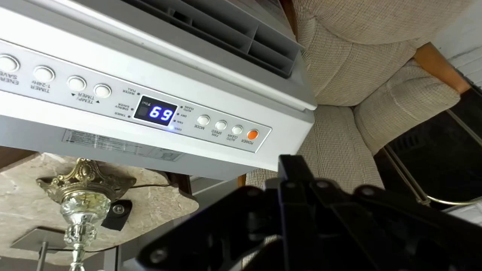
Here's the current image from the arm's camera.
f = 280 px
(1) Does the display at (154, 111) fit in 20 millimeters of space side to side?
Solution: no
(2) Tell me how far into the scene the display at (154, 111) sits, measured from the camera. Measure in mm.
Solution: Roughly 307 millimeters from the viewpoint.
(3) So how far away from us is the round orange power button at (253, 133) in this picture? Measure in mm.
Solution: The camera is 379 millimeters from the round orange power button at (253, 133).
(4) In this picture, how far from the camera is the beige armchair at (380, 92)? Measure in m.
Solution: The camera is 0.913 meters from the beige armchair at (380, 92).
